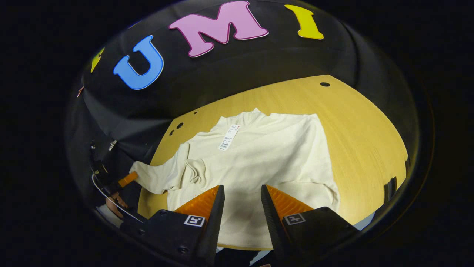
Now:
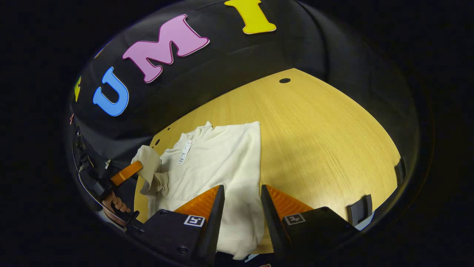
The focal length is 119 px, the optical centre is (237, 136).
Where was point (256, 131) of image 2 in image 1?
[319, 123]
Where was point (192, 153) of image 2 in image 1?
[240, 138]
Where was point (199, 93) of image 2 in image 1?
[242, 80]
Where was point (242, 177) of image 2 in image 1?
[315, 161]
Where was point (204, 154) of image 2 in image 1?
[261, 139]
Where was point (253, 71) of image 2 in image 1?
[297, 69]
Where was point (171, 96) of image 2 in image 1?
[212, 77]
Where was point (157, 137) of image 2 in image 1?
[180, 120]
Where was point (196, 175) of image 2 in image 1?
[254, 161]
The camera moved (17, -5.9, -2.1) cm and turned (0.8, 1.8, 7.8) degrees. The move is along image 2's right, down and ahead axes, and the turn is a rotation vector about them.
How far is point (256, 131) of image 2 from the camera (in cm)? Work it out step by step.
Match in image 1: (319, 123)
Lens distortion: too large to triangulate
Depth by eye ≈ 32.0 cm
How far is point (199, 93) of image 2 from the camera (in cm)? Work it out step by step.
Match in image 1: (242, 80)
Lens distortion: too large to triangulate
Depth by eye ≈ 58.3 cm
